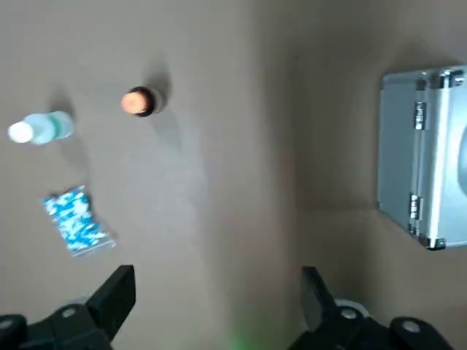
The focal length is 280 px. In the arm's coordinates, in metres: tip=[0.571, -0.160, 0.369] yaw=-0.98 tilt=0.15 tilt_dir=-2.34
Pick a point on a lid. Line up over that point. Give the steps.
Lid: at (20, 131)
Where the gripper would land: (227, 152)
Offset right in the image: about -0.292 m
Offset up in the image: about 0.050 m
Image right, in the arm's axes = (cos(yaw), sin(yaw)) = (cos(-0.98), sin(-0.98)) = (0.557, -0.830)
Image up, in the arm's axes = (-sin(yaw), cos(yaw)) = (0.830, 0.557)
Move = offset right * image right + offset up * image up = -0.292 * (0.557, -0.830) + 0.050 * (0.830, 0.557) = (-0.121, 0.270) m
New position = tip + move = (0.571, -0.160) + (-0.121, 0.270) = (0.450, 0.110) m
Distance to move = sqrt((-0.121)^2 + 0.270^2) = 0.296 m
Lined up already (within 0.02 m)? 0.296 >= 0.02, so no
